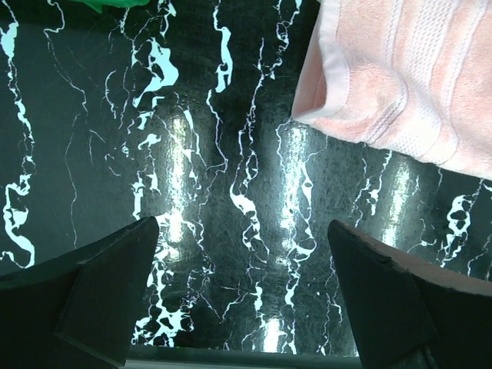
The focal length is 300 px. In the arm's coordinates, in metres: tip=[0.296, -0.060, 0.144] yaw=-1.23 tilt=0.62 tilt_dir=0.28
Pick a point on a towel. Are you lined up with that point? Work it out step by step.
Towel: at (395, 78)
Going straight down, the gripper lands at: (238, 172)
Gap right in the picture ≈ 0.117 m
Gap up in the picture ≈ 0.081 m
Picture right, in the arm's axes = (cos(yaw), sin(yaw)) = (cos(-1.23), sin(-1.23)) = (0.334, -0.942)
Picture up, in the arm's axes = (-sin(yaw), cos(yaw)) = (0.942, 0.334)
Move = gap right * picture right + gap up * picture up = 0.117 * (0.334, -0.942) + 0.081 * (0.942, 0.334) = (0.115, -0.083) m
Target = tip + move = (0.296, -0.060) + (0.115, -0.083) = (0.411, -0.143) m
Length of the move = sqrt(0.115^2 + (-0.083)^2) = 0.142 m
Lined up (within 0.02 m)? 0.142 >= 0.02, so no
